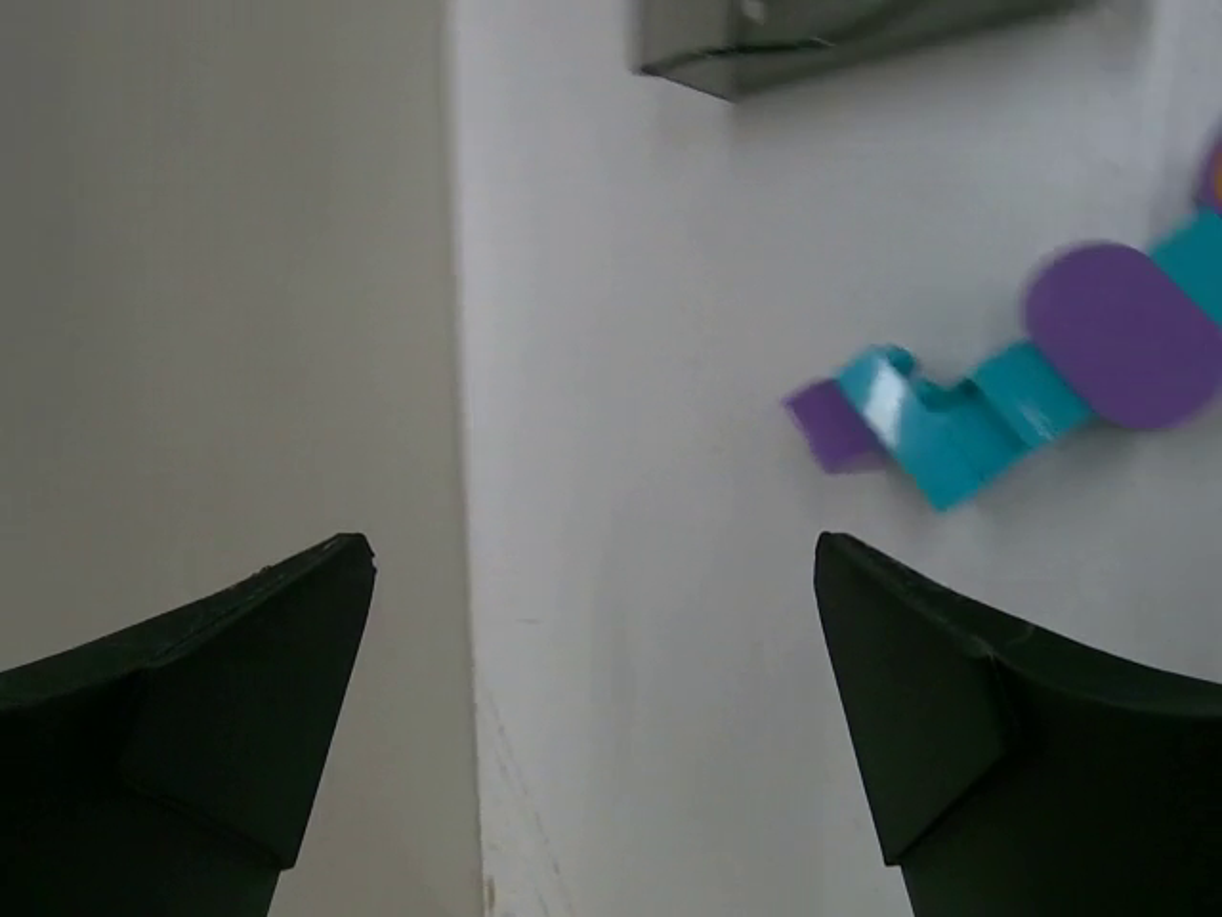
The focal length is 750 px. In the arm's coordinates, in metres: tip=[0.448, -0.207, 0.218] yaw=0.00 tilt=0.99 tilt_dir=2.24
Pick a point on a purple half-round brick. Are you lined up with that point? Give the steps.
Purple half-round brick: pixel (1114, 323)
Where the gripper would land, going straight down: (945, 446)
Gap right in the image: about 0.061 m
Gap up in the image: about 0.045 m
Image right, in the arm's axes = (cos(yaw), sin(yaw)) = (cos(0.00), sin(0.00)) = (1.000, 0.000)
Image up, in the arm's axes = (-sin(yaw), cos(yaw)) = (0.000, 1.000)
Move = gap right * image right + gap up * image up = 0.061 * (1.000, 0.000) + 0.045 * (0.000, 1.000) = (0.061, 0.045) m
Target = tip + move = (0.448, -0.207) + (0.061, 0.045) = (0.509, -0.162) m
Length of the move = sqrt(0.061^2 + 0.045^2) = 0.076 m
Lined up (within 0.02 m)? 0.076 >= 0.02, so no
